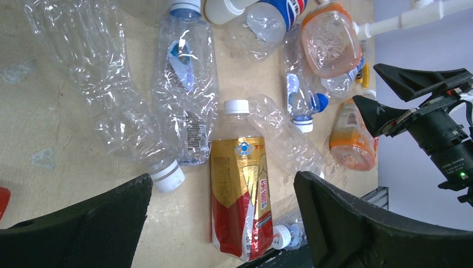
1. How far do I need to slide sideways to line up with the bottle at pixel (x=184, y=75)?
Left: 5.0 cm
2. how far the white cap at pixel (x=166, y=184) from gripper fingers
10.5 cm
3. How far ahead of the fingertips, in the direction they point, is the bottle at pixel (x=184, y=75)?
13.4 cm
